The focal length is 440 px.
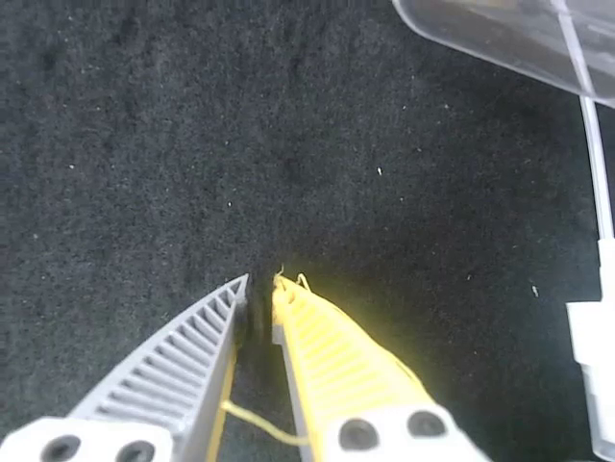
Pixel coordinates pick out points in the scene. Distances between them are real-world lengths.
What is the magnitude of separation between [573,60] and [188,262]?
0.485ft

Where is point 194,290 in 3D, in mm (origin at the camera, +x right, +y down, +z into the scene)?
(-34, 22, 147)

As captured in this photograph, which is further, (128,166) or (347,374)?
(128,166)

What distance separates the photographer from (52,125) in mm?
152

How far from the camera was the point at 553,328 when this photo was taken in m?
0.145

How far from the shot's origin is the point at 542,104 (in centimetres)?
14.9

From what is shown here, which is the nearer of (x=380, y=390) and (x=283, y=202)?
(x=380, y=390)

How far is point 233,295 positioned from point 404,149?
0.076 metres

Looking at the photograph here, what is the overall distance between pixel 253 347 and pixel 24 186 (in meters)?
0.096

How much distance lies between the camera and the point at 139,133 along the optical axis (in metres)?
0.151

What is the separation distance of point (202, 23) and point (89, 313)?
10.6 cm

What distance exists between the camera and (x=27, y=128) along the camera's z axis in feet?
0.500

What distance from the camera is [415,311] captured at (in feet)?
0.481

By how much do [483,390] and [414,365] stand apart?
2.4cm

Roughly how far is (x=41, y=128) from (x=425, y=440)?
0.499 ft

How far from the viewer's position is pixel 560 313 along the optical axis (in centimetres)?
14.5

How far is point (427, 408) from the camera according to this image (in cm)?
7.8

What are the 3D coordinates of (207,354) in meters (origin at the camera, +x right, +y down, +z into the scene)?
(-0.020, 0.029, 0.099)

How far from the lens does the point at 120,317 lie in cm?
14.8

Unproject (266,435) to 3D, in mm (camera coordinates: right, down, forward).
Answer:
(-10, 70, 146)

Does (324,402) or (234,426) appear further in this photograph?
(234,426)
